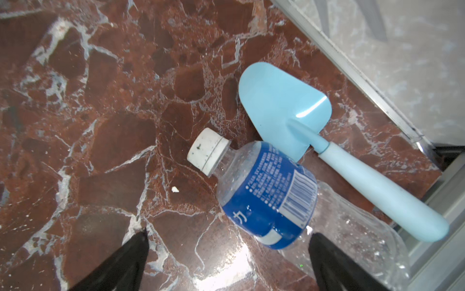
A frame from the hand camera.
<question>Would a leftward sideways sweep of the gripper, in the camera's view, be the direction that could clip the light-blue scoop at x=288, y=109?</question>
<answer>no</answer>
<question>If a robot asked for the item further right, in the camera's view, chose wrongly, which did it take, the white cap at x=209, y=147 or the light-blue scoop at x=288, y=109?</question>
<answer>the white cap</answer>
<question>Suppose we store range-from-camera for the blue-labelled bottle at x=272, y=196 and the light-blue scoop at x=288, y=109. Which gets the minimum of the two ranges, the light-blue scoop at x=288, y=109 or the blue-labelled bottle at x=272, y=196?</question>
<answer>the blue-labelled bottle</answer>
